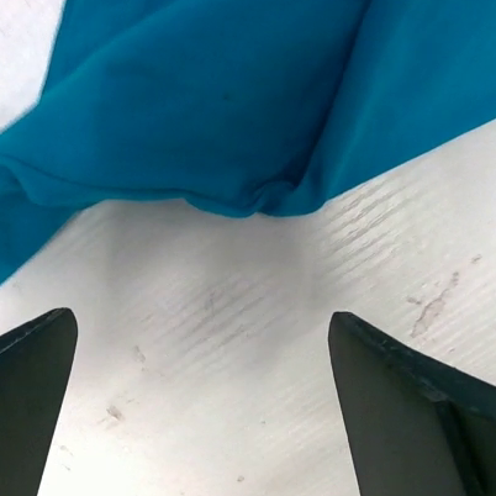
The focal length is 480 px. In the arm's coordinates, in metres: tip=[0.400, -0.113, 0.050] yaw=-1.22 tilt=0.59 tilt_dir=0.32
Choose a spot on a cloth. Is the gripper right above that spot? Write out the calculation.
Cloth: pixel (237, 88)
Spot straight below the gripper: (203, 290)
Gap right in the image: about 0.010 m
Gap up in the image: about 0.069 m
Image right, in the arm's axes = (cos(yaw), sin(yaw)) = (cos(-1.22), sin(-1.22)) = (0.344, -0.939)
Image up, in the arm's axes = (-sin(yaw), cos(yaw)) = (0.939, 0.344)
Move = gap right * image right + gap up * image up = 0.010 * (0.344, -0.939) + 0.069 * (0.939, 0.344) = (0.068, 0.014) m
Target = tip + move = (0.400, -0.113) + (0.068, 0.014) = (0.468, -0.099) m
Length of the move = sqrt(0.068^2 + 0.014^2) = 0.069 m
Lined up (within 0.02 m)? 0.069 >= 0.02, so no
